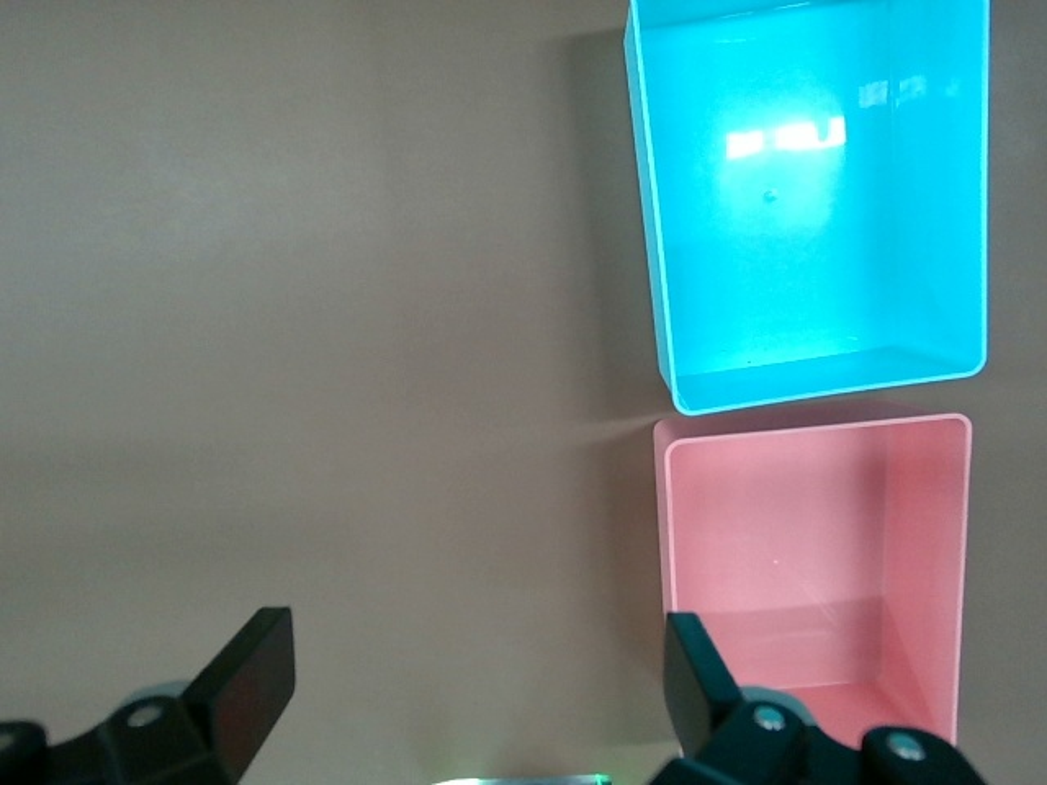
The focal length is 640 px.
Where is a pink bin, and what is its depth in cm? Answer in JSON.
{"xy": [812, 522], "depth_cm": 60.9}
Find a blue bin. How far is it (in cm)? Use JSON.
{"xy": [812, 134], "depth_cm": 54.1}
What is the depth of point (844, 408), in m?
0.534
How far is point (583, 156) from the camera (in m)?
0.547
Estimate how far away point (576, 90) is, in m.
0.537
